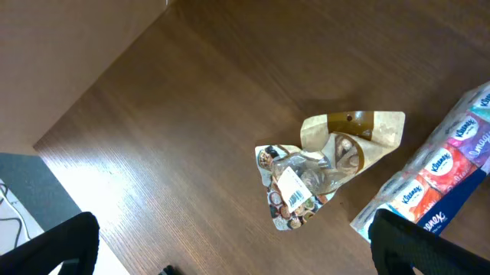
**quick one: does the tissue pack move right or left to get to the snack bag at x=321, y=172?**
left

**Is the snack bag at x=321, y=172 more than 0.2 m wide from edge to edge? Write 1 for yes and 0 for no.**
0

